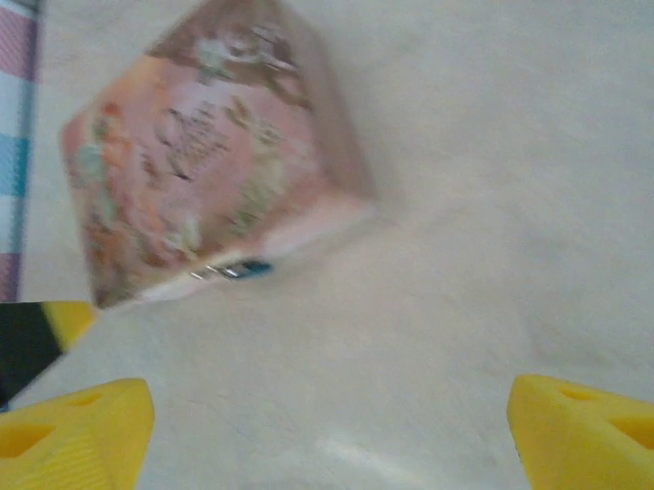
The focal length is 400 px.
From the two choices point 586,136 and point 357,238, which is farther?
point 357,238

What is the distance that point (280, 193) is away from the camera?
0.252 meters

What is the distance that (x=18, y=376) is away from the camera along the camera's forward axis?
232 mm

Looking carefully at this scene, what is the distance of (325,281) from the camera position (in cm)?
33.4

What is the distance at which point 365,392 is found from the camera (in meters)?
0.317

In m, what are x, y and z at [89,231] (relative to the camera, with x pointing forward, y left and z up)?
(0.344, 0.201, 0.013)

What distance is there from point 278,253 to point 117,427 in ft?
0.859

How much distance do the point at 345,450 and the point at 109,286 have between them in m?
0.237

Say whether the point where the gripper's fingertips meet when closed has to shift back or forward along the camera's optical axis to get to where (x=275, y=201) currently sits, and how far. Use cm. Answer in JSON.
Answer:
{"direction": "forward", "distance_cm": 16.2}

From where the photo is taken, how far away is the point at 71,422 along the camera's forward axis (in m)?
0.070

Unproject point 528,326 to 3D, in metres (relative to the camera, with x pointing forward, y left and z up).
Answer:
(0.263, -0.136, -0.053)

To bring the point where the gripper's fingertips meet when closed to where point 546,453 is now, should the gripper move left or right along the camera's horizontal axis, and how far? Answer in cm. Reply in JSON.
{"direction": "right", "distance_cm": 4.3}

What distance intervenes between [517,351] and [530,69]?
0.187 metres

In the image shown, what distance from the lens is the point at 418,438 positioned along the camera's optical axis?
297 millimetres

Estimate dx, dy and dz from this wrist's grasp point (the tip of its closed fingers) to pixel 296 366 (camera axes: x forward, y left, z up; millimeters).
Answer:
(254, 23, -69)

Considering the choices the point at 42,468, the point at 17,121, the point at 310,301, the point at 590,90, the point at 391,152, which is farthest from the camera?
the point at 17,121

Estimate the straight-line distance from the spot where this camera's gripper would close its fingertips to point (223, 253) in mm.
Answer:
198

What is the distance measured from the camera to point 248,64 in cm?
26.4

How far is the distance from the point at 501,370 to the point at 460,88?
0.651 ft

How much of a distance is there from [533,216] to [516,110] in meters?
0.072

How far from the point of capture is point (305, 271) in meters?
0.344

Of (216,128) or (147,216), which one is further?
(147,216)

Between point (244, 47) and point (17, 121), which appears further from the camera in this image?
point (17, 121)

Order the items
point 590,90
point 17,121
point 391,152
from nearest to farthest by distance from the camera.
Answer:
1. point 590,90
2. point 391,152
3. point 17,121

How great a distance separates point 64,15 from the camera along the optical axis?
51.4 cm

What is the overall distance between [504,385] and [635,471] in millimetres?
235

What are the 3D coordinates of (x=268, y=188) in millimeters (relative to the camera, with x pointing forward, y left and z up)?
(257, 35, 37)
